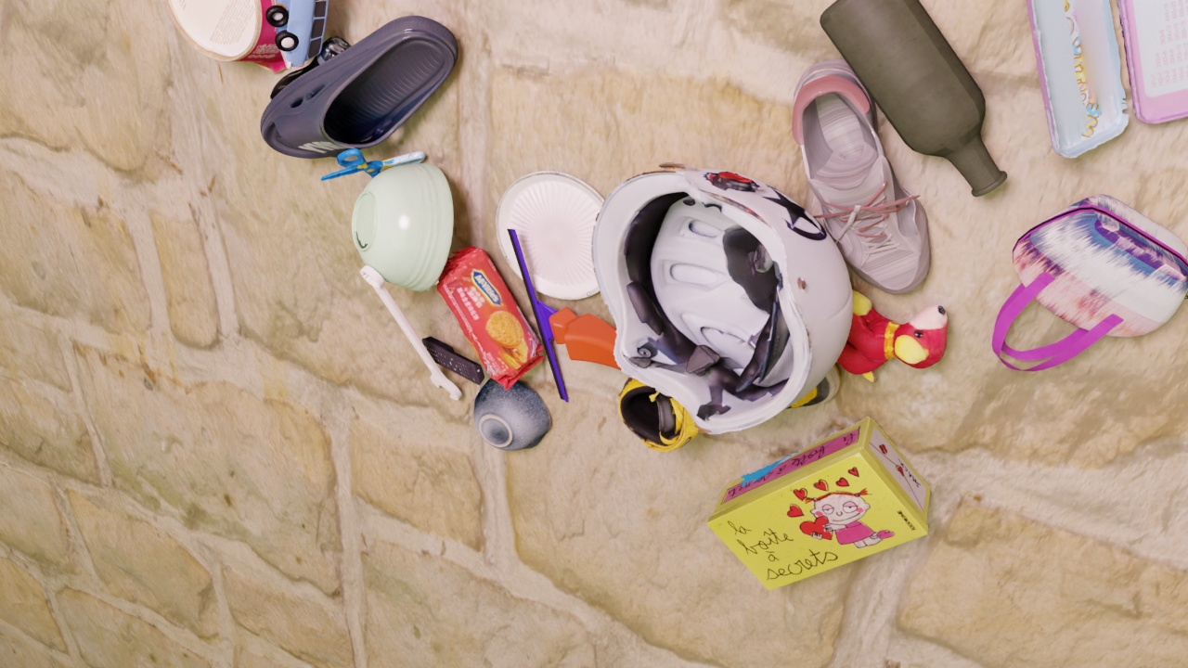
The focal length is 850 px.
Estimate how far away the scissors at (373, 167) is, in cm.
98.3
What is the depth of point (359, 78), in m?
0.89
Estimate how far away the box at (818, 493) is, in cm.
96.8
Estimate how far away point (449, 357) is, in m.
1.08
